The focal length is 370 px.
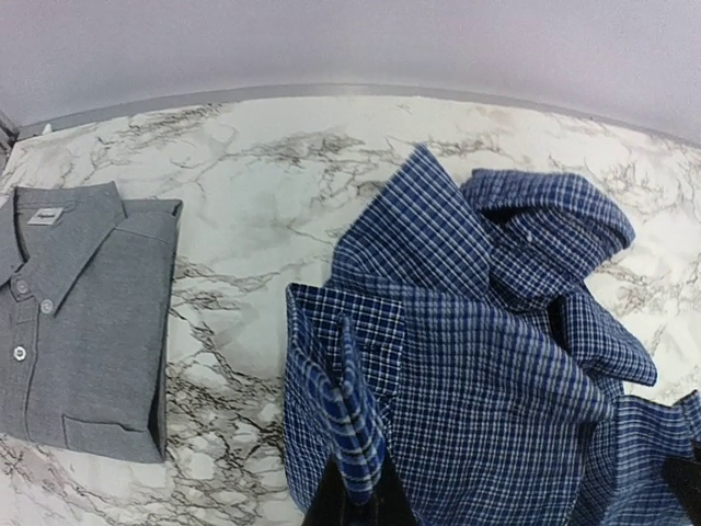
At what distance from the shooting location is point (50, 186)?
0.959ft

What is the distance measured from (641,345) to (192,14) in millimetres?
480

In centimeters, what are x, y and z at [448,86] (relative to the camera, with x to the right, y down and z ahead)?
(10.3, -20.8, 37.5)

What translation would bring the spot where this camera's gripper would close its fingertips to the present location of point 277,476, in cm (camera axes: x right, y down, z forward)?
(-5.8, 9.3, 13.8)

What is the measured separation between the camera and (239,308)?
0.271m

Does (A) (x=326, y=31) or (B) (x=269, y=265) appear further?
(A) (x=326, y=31)

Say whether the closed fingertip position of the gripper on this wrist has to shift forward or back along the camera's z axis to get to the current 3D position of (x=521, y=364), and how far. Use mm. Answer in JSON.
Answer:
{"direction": "forward", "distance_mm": 99}

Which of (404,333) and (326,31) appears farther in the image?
(326,31)

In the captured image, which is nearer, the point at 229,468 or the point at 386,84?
the point at 229,468

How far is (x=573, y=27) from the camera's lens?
28.7 cm

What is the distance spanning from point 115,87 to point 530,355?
1.546ft

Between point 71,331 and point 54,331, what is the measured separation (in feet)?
0.062

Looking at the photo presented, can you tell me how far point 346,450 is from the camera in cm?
7.0

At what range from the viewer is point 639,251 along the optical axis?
1.063ft

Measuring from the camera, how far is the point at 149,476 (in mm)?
219

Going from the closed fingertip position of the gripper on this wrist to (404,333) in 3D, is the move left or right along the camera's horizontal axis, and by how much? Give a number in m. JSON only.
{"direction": "right", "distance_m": 0.026}

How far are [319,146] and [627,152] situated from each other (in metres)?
0.392

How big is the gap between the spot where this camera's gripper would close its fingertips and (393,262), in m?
0.141

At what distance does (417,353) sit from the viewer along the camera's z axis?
21.2 cm

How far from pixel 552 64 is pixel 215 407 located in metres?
0.478

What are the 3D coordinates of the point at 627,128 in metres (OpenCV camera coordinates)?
(0.377, -0.198, 0.396)

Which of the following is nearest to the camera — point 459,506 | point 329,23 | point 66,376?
point 459,506

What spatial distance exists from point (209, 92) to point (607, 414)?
0.449m

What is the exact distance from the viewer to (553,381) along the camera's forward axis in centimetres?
18.4

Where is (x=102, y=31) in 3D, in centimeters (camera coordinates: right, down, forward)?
(-25.3, -23.7, 25.2)

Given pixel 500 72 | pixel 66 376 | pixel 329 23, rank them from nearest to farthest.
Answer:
pixel 66 376 → pixel 329 23 → pixel 500 72

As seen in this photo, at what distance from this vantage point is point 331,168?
1.051 feet
